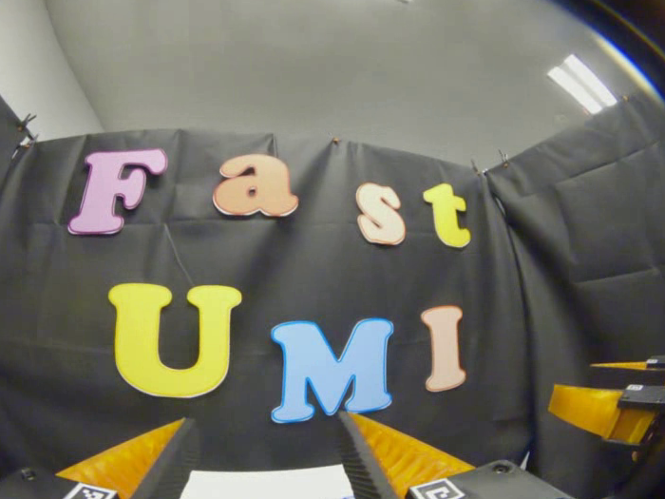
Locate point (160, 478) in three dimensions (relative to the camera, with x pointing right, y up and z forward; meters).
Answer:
(-0.053, -0.088, 0.061)

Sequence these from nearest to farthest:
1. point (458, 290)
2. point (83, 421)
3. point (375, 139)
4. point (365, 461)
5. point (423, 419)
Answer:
point (365, 461) < point (83, 421) < point (423, 419) < point (458, 290) < point (375, 139)

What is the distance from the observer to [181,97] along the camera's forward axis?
6.519 ft

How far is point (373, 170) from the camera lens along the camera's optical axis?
1.165 metres

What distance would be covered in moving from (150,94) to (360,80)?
5.539ft

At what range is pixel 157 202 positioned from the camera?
0.793 meters

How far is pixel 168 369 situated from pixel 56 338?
0.321 meters

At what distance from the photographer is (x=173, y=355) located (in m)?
0.622

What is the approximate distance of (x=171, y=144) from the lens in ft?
2.972

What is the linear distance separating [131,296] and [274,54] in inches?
84.26

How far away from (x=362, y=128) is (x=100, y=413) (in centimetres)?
273.7

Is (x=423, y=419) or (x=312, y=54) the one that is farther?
(x=312, y=54)

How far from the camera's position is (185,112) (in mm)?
2128

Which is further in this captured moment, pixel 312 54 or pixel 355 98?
pixel 355 98

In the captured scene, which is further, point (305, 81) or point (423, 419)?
point (305, 81)

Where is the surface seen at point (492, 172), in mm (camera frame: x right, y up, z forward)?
(849, 465, 1379)

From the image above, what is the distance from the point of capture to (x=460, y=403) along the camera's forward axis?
2.714 feet

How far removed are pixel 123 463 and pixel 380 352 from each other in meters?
0.823

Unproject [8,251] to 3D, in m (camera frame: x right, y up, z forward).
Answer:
(-0.894, 0.035, 0.483)

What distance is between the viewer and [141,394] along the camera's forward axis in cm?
53.8

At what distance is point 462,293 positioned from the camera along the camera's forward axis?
1.023 metres

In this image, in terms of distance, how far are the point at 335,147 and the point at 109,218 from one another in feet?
2.864

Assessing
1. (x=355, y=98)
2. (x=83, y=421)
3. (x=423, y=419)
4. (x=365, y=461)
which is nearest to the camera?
(x=365, y=461)
